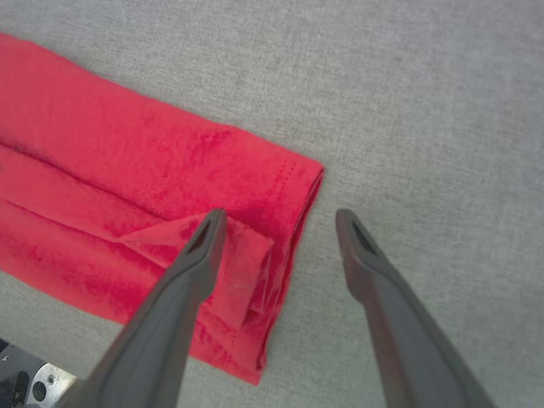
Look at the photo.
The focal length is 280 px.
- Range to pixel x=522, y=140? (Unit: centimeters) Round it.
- 13cm
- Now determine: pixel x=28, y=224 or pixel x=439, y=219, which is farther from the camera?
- pixel x=28, y=224
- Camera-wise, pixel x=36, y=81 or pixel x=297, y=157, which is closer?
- pixel x=297, y=157
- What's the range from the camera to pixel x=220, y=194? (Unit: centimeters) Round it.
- 14cm
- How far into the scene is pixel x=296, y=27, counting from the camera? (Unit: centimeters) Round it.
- 15cm
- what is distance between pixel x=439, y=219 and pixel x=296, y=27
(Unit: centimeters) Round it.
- 12cm
